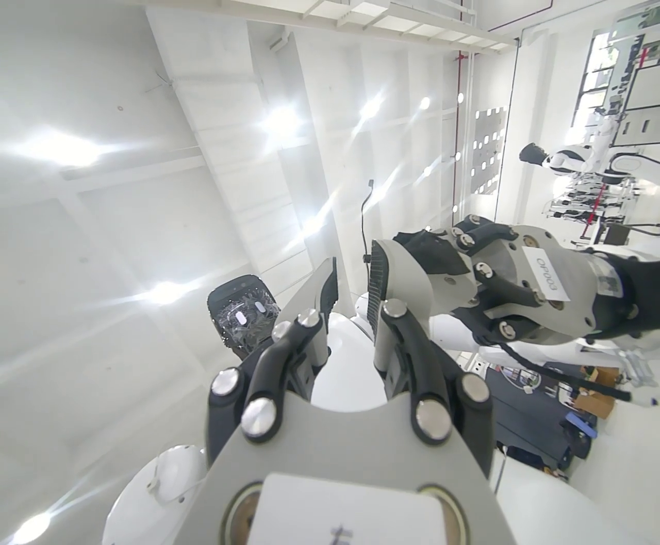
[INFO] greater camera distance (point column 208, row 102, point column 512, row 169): Point column 512, row 169.
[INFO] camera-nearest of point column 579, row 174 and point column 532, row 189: Point column 579, row 174.
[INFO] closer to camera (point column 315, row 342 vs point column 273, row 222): Point column 315, row 342.
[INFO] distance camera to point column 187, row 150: 3.83 metres.
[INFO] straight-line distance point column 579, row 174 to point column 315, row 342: 3.18 metres.
